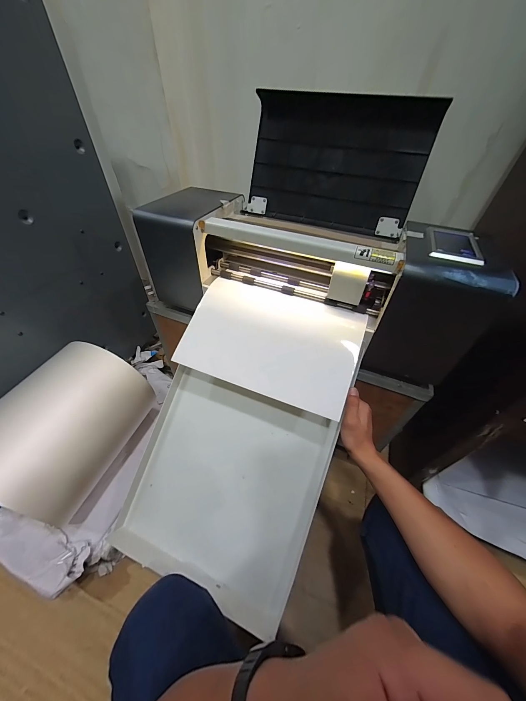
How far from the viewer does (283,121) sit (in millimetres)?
533

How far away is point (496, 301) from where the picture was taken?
348mm

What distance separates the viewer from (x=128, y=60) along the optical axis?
738 millimetres

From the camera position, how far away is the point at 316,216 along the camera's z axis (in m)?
0.585

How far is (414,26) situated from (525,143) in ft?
1.227

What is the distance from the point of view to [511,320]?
346 mm

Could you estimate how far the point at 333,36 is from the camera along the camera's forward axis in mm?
623

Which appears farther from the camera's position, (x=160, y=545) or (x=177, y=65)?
(x=177, y=65)

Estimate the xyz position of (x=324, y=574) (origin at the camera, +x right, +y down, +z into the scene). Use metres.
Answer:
(0.154, 0.561, 0.627)

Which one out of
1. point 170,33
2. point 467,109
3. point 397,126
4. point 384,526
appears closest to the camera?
point 384,526

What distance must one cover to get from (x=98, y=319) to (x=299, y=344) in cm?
68.1

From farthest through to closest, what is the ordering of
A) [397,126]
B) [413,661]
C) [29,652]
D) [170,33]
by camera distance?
[170,33], [29,652], [397,126], [413,661]

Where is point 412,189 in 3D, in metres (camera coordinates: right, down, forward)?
(0.297, -0.319, 0.496)

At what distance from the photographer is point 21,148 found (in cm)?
53.7

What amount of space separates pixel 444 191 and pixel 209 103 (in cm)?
79.4

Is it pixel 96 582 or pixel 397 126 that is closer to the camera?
pixel 397 126

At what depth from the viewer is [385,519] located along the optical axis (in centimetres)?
41.7

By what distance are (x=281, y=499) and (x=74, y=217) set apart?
84.9 centimetres

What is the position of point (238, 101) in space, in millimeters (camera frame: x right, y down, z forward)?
(-79, -798, 800)

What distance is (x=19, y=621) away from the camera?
1.810ft

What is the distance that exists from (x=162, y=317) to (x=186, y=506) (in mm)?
455

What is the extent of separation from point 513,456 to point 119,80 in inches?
61.43
